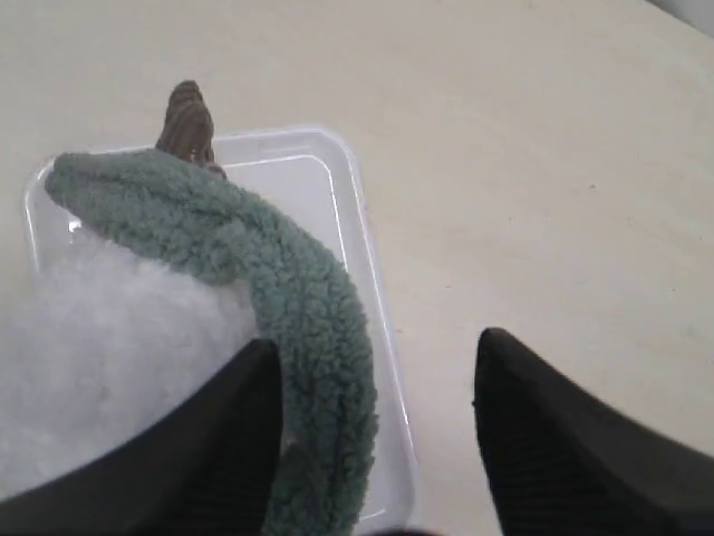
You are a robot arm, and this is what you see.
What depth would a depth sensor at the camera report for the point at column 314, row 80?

14.5 inches

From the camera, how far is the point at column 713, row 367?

15.9 inches

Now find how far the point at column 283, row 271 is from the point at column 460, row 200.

10.0 inches

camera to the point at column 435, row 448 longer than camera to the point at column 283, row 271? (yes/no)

yes

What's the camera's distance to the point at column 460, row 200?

14.9 inches

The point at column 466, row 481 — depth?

13.8 inches

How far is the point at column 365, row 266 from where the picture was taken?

14.1 inches

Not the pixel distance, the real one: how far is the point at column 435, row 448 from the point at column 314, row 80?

9.9 inches

